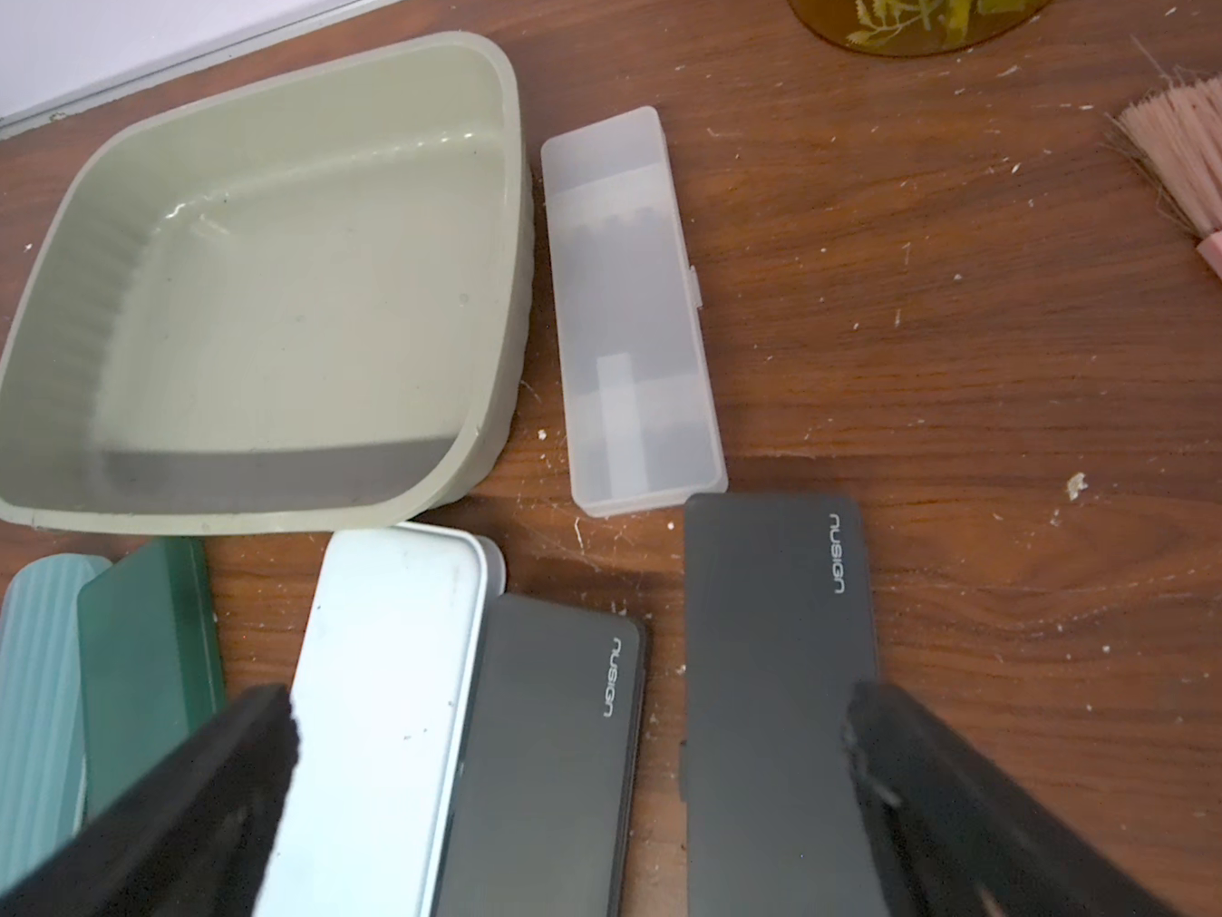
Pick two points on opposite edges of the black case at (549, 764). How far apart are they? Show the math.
Real span ≈ 7.1 cm
Endpoints: (461, 753), (634, 775)
Span in pixels = √((634 - 461)² + (775 - 753)²) = 174 px
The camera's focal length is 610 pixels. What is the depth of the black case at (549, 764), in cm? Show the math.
Distance from the camera = focal length × real span / span in pixels = 610 × 7.1 / 174 = 24.9 cm
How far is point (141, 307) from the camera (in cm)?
45.7
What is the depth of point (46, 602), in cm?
37.9
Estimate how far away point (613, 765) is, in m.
0.236
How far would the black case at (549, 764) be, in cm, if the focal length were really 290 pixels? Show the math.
Distance from the camera = focal length × real span / span in pixels = 290 × 7.1 / 174 = 11.8 cm
